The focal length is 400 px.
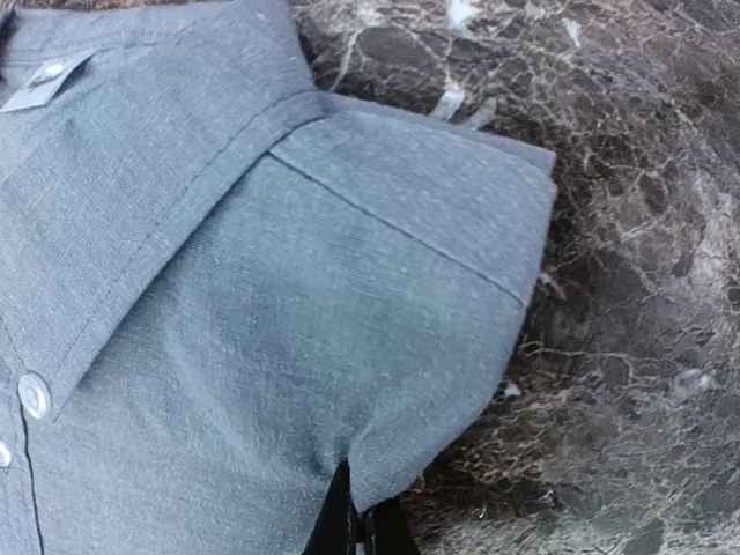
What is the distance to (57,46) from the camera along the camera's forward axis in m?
0.085

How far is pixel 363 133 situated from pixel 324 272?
1.06 inches

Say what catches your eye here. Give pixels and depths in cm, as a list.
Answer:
- grey shirt [232,301]: 7.6 cm

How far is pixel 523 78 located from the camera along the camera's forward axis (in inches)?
3.33

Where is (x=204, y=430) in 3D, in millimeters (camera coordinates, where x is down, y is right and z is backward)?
(35, -36, -81)

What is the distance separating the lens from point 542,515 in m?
0.090

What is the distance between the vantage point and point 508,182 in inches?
2.72

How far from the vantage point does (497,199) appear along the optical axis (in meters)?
0.069

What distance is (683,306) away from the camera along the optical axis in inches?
3.16

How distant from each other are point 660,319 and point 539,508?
61 mm

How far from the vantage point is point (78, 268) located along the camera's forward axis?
0.067 m

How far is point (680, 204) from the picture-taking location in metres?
0.079

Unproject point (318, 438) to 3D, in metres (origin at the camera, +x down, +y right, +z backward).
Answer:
(0.034, -0.009, -0.079)

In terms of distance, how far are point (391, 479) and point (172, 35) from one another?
0.364 feet

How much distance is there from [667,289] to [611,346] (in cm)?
2.2
